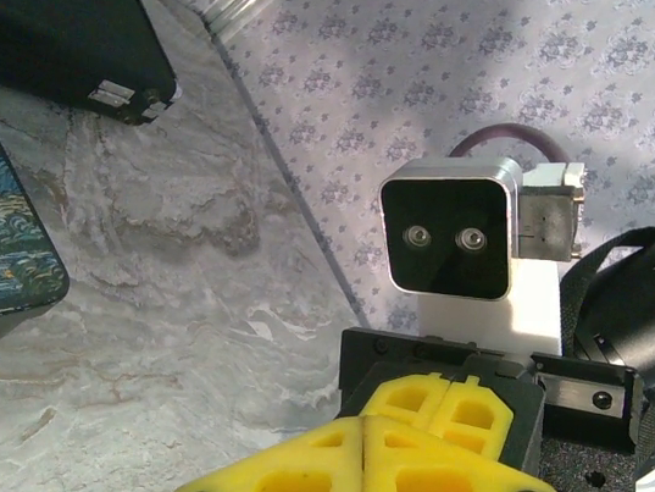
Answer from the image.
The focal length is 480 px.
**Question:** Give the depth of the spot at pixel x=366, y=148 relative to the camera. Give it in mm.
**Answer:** Somewhere near 771 mm.

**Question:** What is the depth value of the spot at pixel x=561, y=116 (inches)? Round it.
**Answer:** Maybe 25 in.

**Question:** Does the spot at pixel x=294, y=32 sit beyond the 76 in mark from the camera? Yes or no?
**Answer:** no

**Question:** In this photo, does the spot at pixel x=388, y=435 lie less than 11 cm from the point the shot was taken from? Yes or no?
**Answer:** yes

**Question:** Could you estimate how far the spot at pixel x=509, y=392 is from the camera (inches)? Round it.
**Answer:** It's roughly 5 in from the lens.

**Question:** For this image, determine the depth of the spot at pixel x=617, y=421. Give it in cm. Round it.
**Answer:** Somewhere near 14 cm.

